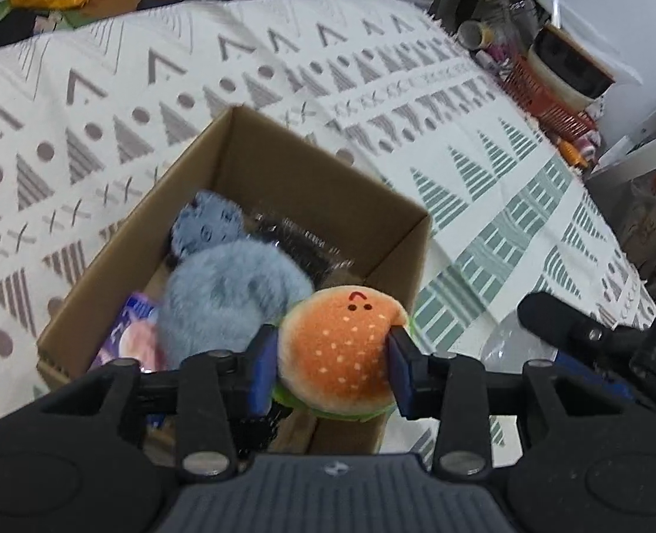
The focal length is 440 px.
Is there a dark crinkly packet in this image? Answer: yep
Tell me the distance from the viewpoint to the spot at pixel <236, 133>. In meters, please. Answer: 0.280 meters
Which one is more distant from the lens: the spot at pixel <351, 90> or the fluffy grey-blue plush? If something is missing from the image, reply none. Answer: the spot at pixel <351, 90>
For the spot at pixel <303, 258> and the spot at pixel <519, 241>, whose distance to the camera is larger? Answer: the spot at pixel <519, 241>
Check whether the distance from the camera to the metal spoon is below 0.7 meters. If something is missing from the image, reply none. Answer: none
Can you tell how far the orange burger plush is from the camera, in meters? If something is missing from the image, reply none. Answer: 0.140 meters
